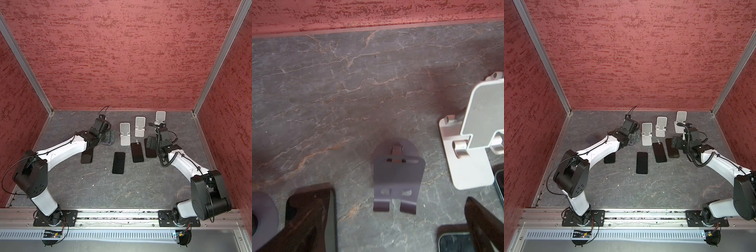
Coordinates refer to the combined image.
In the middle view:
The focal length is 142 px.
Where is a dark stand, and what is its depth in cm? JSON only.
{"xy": [398, 179], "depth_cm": 17.3}
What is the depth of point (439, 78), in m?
0.29
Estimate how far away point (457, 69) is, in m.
0.29
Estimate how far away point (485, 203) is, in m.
0.22
